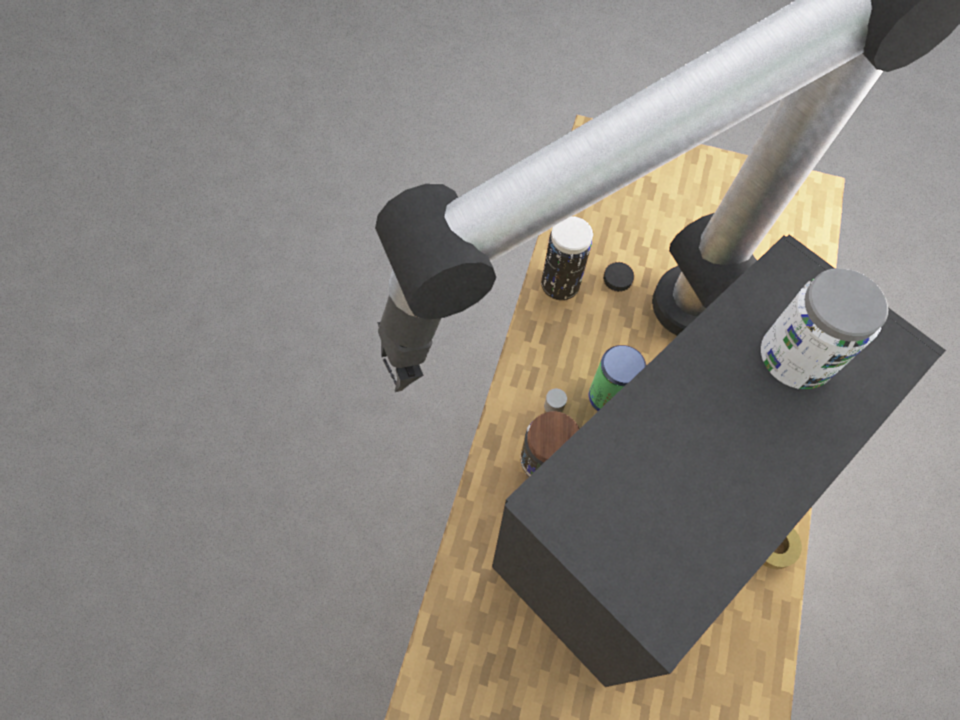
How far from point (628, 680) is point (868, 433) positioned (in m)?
0.38

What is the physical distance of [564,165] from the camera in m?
0.74

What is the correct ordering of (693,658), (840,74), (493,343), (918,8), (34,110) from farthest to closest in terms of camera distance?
1. (34,110)
2. (493,343)
3. (693,658)
4. (840,74)
5. (918,8)

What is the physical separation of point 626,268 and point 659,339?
0.448 feet

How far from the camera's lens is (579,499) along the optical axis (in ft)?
2.46

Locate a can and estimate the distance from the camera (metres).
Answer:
(614,373), 1.054 metres

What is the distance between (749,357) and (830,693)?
1.16 metres

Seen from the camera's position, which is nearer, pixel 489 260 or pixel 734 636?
pixel 489 260

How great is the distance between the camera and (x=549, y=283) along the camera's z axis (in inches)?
47.60

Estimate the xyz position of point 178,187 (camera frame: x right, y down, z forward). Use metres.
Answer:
(-0.878, -0.502, 2.157)

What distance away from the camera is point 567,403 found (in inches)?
45.83

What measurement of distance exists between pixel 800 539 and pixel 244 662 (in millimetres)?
1183

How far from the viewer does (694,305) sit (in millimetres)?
1174

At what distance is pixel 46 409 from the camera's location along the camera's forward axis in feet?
6.07

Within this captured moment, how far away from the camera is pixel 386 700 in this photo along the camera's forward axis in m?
1.58

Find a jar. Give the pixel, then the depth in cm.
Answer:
(566, 258), 112.7 cm

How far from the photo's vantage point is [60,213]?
2107mm

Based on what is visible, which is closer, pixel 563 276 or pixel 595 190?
pixel 595 190

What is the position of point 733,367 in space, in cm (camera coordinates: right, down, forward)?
(28.0, 0.8, 81.9)
